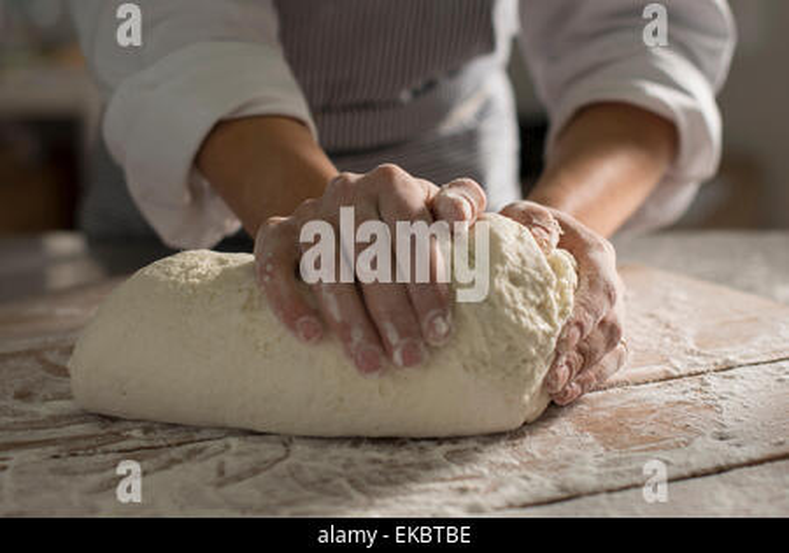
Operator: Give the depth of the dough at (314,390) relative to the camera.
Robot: ~66.7 cm
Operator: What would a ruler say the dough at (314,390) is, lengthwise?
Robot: ~26.0 cm
